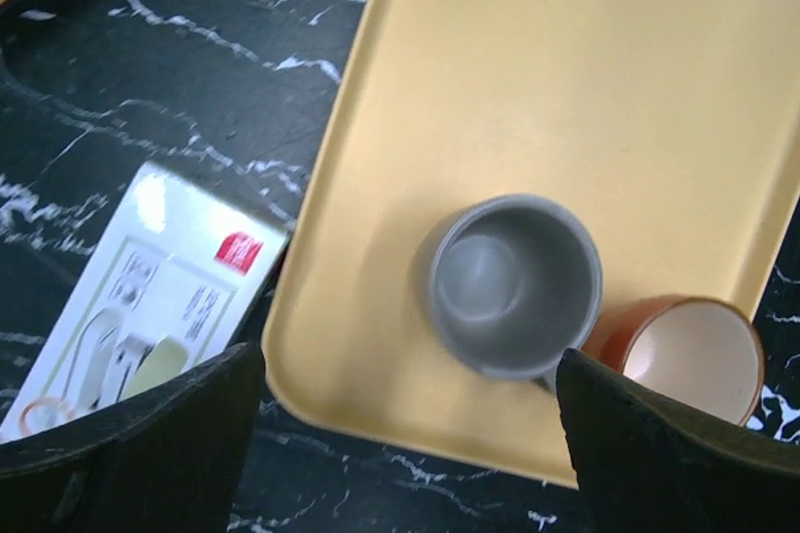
L/R offset from the jaws to the grey ceramic mug ... 0.044 m right
the grey ceramic mug approach depth from the gripper tips ... 0.075 m
